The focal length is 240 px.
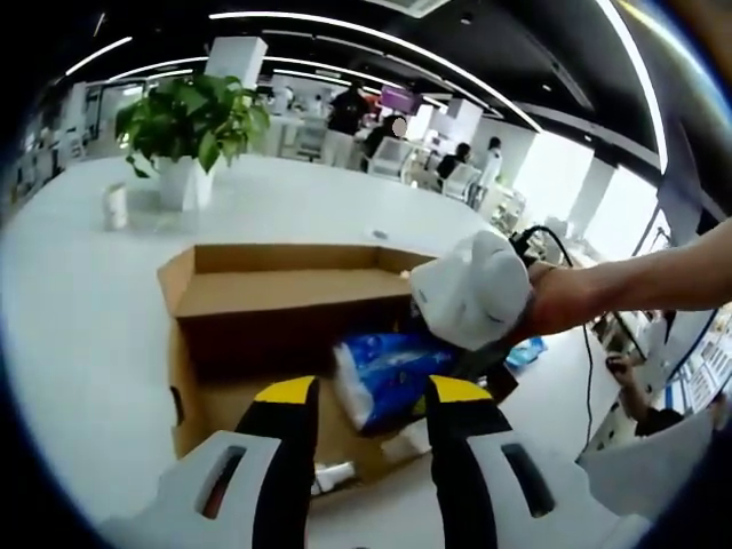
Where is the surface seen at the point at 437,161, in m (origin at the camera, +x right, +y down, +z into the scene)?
(1.000, -1.774, 3.479)

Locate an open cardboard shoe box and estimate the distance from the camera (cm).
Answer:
(285, 292), 23.4 cm

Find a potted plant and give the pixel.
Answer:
(188, 126)

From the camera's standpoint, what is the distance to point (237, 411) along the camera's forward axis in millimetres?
177

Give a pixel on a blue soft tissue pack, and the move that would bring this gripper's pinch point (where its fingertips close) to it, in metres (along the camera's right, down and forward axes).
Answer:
[384,378], offset (0.012, 0.046, 0.085)

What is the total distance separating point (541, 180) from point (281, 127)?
509.5 centimetres

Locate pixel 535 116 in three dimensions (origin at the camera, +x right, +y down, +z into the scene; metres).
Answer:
(3.851, -3.757, 3.890)

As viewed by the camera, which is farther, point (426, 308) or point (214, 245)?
point (214, 245)

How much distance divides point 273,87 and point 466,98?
475.3cm

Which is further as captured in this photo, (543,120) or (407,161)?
(543,120)

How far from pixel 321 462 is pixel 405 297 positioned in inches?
7.60

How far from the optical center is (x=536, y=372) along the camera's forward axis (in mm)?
342

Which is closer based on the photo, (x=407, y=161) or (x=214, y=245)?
(x=214, y=245)

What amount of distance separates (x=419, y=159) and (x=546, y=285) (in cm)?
410.3

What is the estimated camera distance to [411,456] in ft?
0.632

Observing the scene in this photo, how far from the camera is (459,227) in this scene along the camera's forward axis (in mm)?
819

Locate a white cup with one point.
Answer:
(116,208)

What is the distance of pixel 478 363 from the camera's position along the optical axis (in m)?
0.180

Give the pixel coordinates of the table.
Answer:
(69,342)

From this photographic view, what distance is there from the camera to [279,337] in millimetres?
207

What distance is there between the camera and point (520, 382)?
31.4 centimetres

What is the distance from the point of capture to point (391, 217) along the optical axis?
0.670 meters
